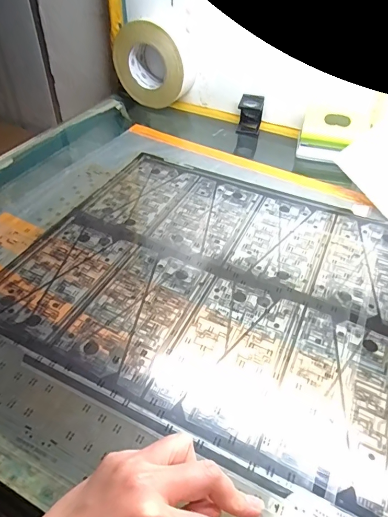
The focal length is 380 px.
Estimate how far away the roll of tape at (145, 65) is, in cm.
67.7
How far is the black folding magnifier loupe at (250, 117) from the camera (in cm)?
64.3
